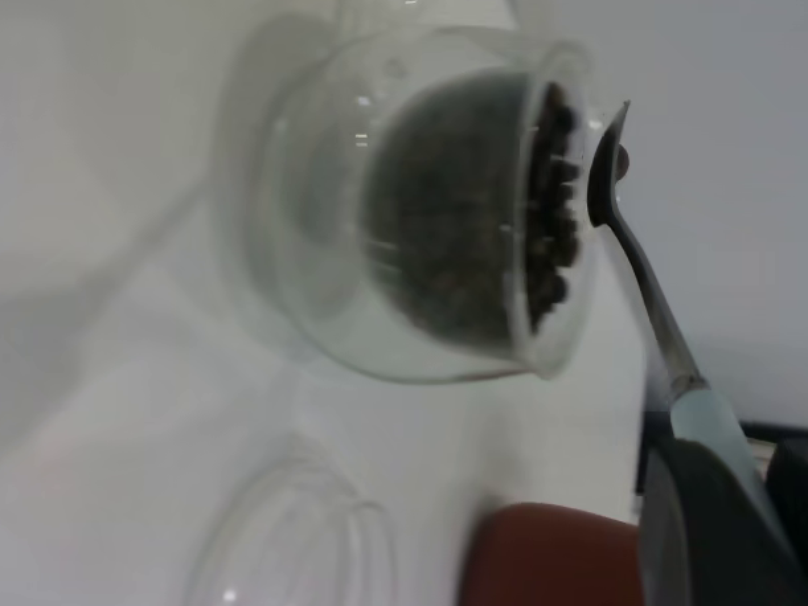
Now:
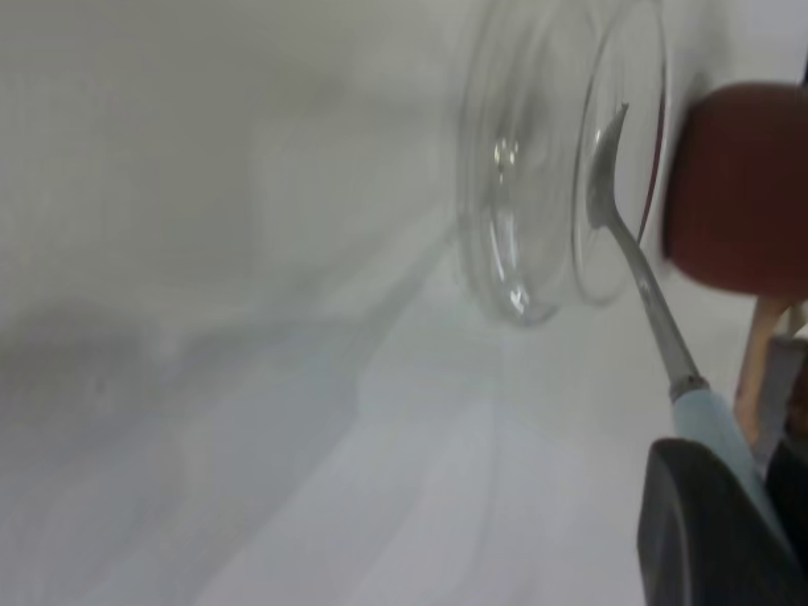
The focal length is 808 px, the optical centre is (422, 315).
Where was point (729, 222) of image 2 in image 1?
out of view
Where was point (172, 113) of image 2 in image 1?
out of view
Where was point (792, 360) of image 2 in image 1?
out of view
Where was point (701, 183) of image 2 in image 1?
[490, 594]
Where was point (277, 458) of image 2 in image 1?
out of view
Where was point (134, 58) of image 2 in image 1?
out of view
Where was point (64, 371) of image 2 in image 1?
out of view
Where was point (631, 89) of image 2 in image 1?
[407, 522]
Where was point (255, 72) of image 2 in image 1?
out of view
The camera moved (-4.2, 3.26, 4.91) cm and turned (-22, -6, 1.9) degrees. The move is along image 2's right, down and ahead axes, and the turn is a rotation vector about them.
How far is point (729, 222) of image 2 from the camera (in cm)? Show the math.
In image 1: out of view, so can't triangulate
Depth ≈ 33.0 cm
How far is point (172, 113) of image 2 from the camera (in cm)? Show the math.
In image 1: out of view, so can't triangulate
Depth ≈ 10.6 cm
